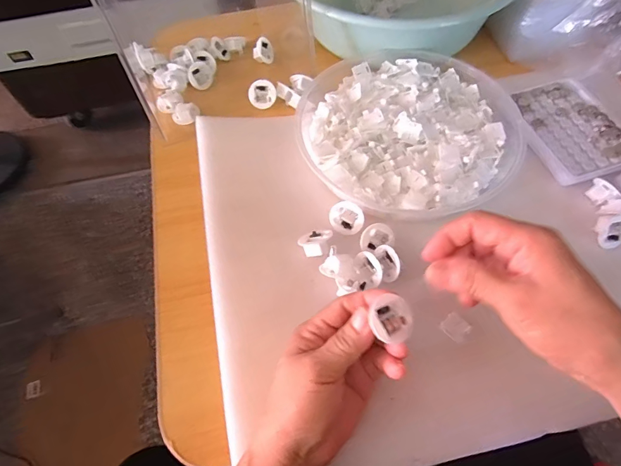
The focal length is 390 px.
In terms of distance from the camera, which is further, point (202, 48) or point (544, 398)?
point (202, 48)

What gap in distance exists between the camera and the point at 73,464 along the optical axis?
2.618ft

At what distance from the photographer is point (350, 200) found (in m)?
0.38

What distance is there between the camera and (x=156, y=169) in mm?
450

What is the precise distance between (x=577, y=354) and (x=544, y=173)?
24.8 cm

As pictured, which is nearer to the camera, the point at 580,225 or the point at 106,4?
the point at 580,225

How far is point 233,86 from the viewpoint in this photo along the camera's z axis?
0.54 metres

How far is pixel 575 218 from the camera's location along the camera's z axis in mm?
399

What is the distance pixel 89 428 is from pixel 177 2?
41.07 inches

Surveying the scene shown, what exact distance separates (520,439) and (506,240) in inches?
6.58

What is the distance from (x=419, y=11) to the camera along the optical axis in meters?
0.60

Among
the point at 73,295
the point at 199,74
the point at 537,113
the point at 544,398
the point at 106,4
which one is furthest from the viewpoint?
the point at 73,295

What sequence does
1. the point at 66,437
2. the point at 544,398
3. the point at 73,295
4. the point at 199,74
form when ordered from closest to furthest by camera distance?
the point at 544,398 → the point at 199,74 → the point at 66,437 → the point at 73,295

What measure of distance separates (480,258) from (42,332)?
1.30m

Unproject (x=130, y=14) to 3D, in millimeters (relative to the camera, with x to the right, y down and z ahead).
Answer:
(-465, -563, 1017)

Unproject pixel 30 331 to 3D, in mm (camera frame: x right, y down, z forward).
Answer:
(-814, 286, 1147)

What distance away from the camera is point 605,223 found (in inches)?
14.30

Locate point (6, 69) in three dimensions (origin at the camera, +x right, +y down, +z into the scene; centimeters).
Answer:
(-88.7, -47.6, 115.3)

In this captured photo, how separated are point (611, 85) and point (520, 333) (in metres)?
0.40

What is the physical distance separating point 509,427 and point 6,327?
51.74 inches

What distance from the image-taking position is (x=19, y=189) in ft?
4.46

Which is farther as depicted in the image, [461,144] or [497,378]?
[461,144]

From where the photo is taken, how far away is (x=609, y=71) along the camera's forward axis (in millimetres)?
458
